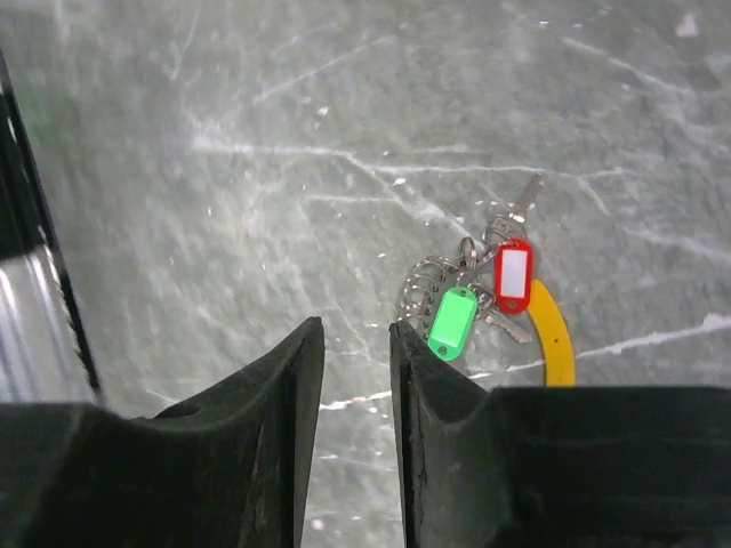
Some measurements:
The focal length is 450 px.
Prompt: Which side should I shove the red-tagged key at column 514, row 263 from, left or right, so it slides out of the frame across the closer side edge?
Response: left

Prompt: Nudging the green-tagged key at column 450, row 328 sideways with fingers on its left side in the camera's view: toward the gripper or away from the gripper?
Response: away from the gripper

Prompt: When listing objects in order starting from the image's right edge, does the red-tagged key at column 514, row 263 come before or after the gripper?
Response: before

